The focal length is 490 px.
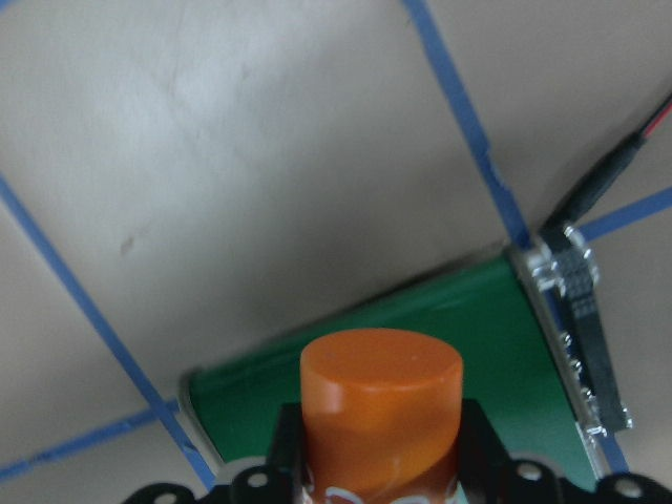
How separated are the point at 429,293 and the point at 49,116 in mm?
224

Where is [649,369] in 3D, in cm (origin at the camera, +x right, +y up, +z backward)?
(15.9, -6.1, -24.9)

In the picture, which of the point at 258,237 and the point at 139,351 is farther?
the point at 139,351

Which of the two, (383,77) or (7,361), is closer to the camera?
(383,77)

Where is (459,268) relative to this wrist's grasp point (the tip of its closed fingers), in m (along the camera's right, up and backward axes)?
(0.048, 0.050, -0.085)

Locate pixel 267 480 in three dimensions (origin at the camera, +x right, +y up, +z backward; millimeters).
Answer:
(-17, -52, -110)

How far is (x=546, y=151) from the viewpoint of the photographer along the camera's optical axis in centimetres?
22.8

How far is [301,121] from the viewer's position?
0.795ft

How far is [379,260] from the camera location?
25.0 cm

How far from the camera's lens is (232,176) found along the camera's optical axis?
255mm

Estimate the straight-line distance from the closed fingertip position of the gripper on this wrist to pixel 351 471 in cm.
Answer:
3.6

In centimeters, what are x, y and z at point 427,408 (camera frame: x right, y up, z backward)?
(2.2, -4.1, -12.5)

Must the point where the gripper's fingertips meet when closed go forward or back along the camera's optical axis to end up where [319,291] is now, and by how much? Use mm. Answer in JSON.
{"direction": "forward", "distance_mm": 98}

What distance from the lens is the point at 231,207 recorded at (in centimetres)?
25.8

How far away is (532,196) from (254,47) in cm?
15.3

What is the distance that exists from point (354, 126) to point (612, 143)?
0.120 m

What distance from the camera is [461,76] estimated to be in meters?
0.226

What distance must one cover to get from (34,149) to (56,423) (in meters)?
0.180

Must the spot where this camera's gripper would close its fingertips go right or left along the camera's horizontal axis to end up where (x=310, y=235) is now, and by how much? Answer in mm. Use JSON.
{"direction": "left", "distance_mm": 28}

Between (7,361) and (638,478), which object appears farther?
(7,361)

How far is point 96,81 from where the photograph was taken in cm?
25.4

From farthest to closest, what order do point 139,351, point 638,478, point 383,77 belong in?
point 139,351 > point 383,77 > point 638,478

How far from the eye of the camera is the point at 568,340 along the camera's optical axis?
0.777 feet

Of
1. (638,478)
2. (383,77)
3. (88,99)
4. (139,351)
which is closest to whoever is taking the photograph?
(638,478)

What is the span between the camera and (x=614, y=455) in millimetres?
265

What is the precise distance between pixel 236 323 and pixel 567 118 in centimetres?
19.9

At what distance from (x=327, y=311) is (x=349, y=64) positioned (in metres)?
0.125
